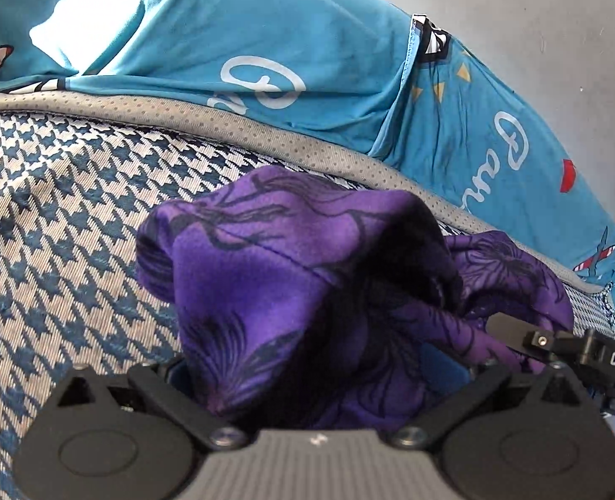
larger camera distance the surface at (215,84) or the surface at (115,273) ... surface at (215,84)
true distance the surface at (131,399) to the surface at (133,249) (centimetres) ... 10.6
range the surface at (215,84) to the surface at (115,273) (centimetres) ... 18.5
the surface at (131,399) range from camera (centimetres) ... 7.7
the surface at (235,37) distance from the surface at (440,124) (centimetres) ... 22.3
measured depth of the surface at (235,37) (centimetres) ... 22.5
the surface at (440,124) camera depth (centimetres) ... 29.7
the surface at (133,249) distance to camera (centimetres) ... 16.1
